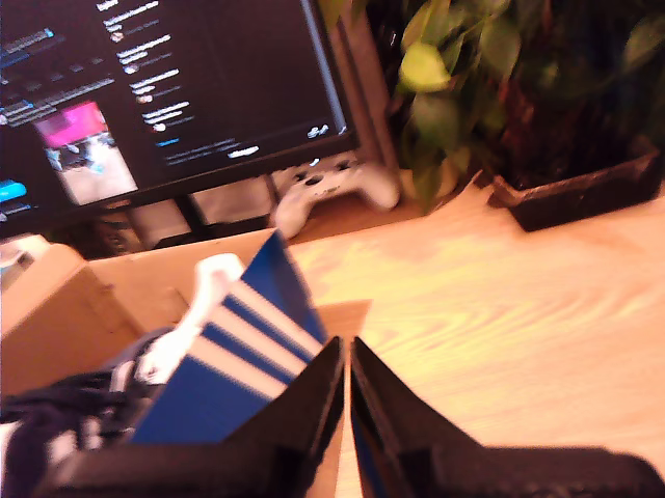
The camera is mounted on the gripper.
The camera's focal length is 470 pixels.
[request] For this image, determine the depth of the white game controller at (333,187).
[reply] 23.1 in
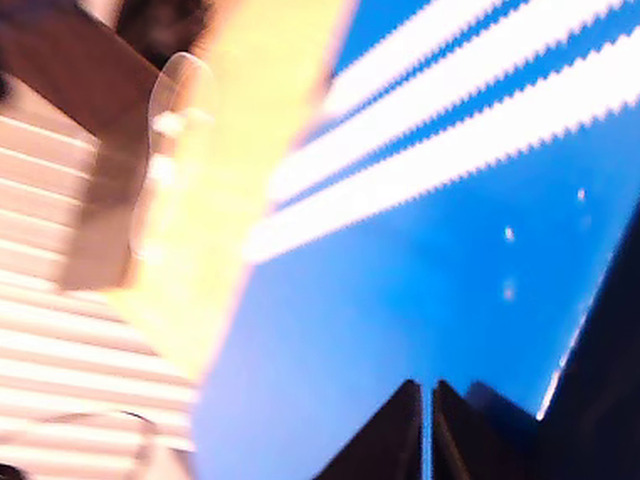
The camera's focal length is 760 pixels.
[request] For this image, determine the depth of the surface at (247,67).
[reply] 28.6 in
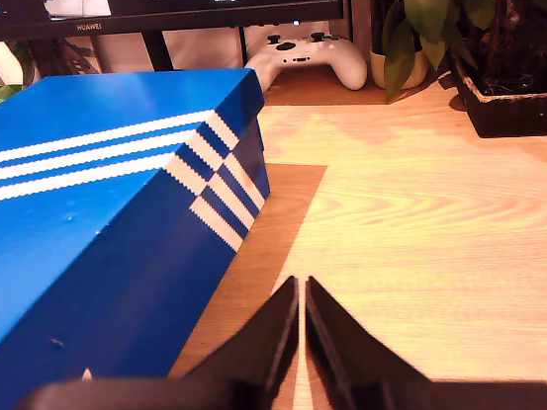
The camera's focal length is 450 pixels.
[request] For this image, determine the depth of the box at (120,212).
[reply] 8.1 in
